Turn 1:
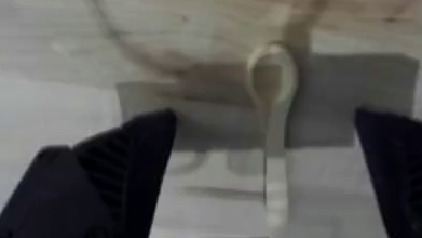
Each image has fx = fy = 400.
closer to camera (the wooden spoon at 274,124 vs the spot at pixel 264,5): The spot at pixel 264,5
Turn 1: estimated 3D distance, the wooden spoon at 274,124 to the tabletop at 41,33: 12.1 cm
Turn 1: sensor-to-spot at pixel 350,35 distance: 17.8 cm
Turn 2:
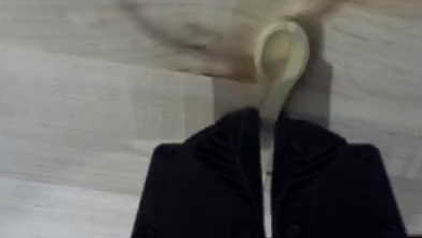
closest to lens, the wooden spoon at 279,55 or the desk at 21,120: The wooden spoon
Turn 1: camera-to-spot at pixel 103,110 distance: 21.5 cm
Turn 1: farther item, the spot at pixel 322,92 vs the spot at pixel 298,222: The spot at pixel 298,222
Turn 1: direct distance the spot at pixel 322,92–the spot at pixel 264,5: 5.4 cm
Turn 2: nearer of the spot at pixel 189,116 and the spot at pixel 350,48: The spot at pixel 350,48
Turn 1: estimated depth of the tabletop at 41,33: 19.6 cm
